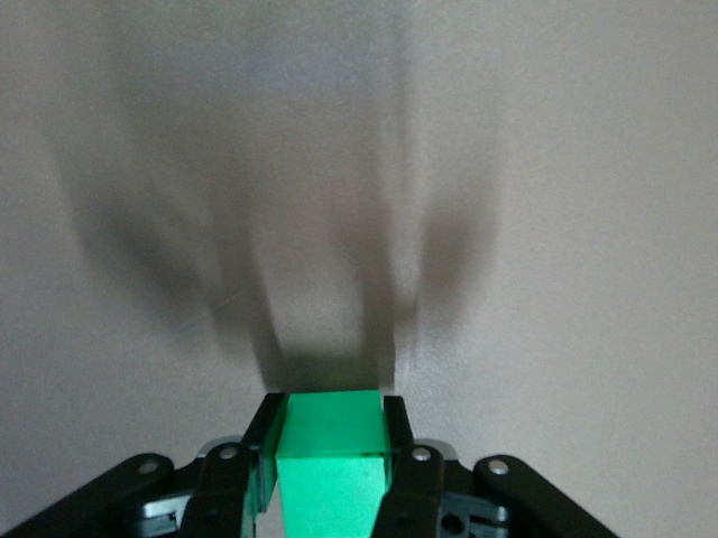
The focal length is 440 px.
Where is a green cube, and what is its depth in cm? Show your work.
Pixel: (332, 453)
Opposite edges: (277, 464), (386, 464)
Size in the image = 386 − 277 = 109 px
Actual size ≈ 3.0 cm
Depth = focal length × actual size ÷ size in the image = 440 × 3.0 ÷ 109 = 12.1 cm
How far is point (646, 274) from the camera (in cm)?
14.3
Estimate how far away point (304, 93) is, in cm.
12.5
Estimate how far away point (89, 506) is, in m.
0.096
